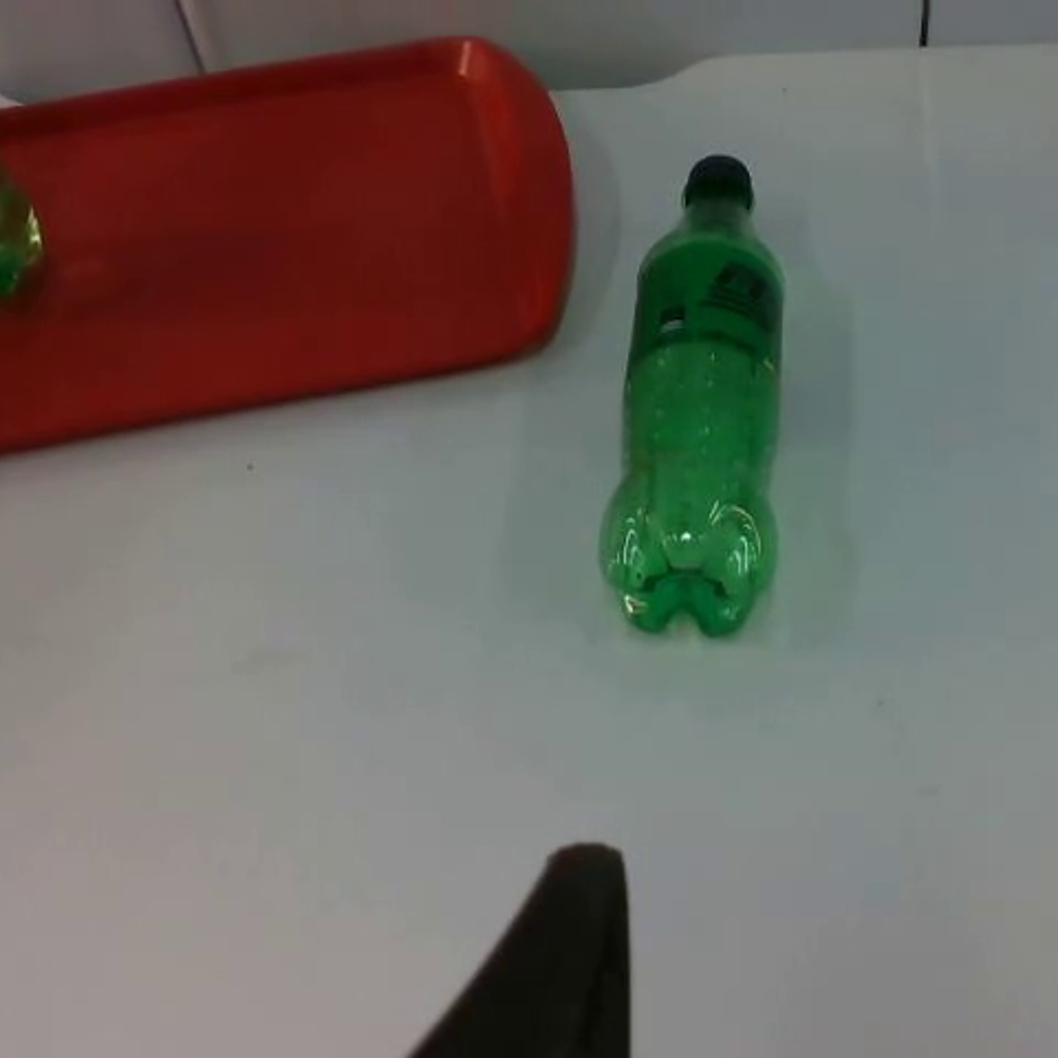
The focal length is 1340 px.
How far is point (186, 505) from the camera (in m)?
0.540
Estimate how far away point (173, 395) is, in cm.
57.3
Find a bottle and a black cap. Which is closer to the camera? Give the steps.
Bottle: pixel (691, 527), depth ≈ 45.3 cm
Black cap: pixel (719, 177), depth ≈ 59.4 cm
Compare the depths: 45.3 < 59.4
Closer: bottle
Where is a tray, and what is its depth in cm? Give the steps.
Location: (342, 221)
Endpoints: (43, 274), (570, 179)
Apparent span = √((570 - 43)² + (274 - 179)²) = 535 px
Real span ≈ 25.3 cm
Distance from the camera = focal length × real span / apparent span = 1340 × 25.3 / 535 = 63.4 cm
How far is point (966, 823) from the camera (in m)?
0.432
